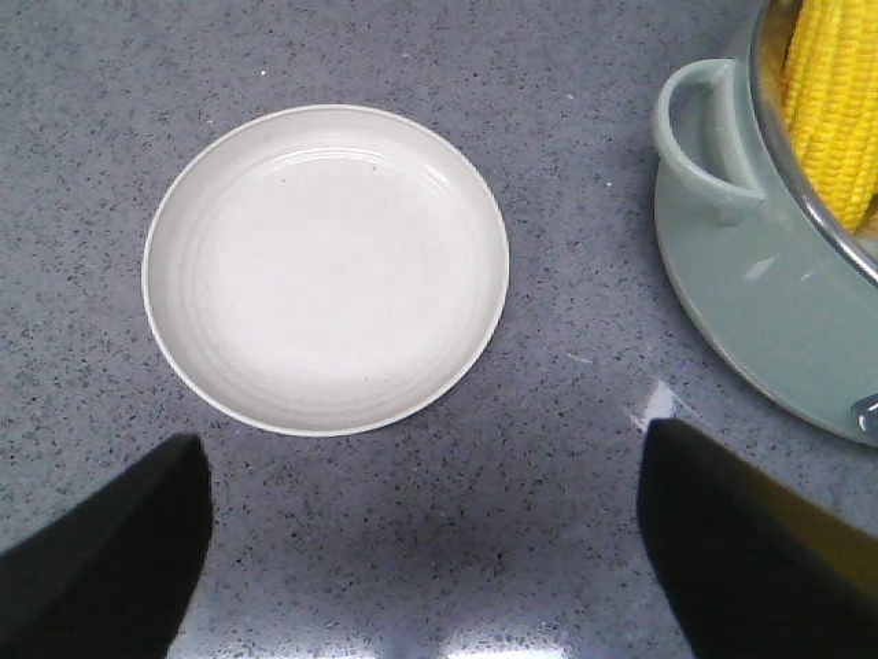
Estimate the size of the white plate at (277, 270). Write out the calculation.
True size ≈ 19.2 cm
Endpoints: (143, 270), (508, 270)
Size in the image = 508 − 143 = 365 px
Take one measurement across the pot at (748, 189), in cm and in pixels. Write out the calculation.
True size ≈ 17.9 cm
Endpoints: (710, 60), (818, 426)
Size in the image = √((818 − 710)² + (426 − 60)²) = 382 px
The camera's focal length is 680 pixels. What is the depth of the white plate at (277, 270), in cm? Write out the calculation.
Depth = focal length × true size / size in the image = 680 × 19.2 / 365 = 35.8 cm
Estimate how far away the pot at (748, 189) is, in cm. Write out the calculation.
Depth = focal length × true size / size in the image = 680 × 17.9 / 382 = 31.9 cm
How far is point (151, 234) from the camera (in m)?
0.366
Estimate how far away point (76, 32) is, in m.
0.452
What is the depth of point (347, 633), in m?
0.322
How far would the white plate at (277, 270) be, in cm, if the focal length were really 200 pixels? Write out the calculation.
Depth = focal length × true size / size in the image = 200 × 19.2 / 365 = 10.5 cm
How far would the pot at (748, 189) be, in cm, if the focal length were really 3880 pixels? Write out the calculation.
Depth = focal length × true size / size in the image = 3880 × 17.9 / 382 = 181.8 cm
